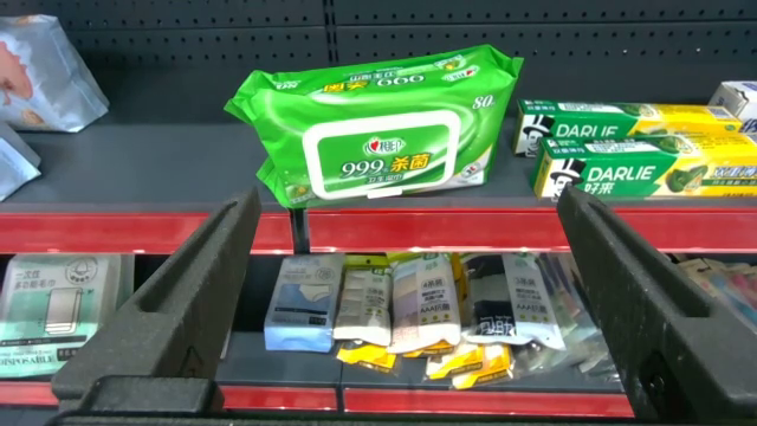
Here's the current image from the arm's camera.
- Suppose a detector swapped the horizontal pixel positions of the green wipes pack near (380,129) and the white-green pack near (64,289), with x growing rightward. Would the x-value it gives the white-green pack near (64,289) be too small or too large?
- too large
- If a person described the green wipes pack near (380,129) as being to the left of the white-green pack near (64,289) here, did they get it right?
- no
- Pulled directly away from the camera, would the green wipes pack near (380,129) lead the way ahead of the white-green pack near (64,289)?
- no
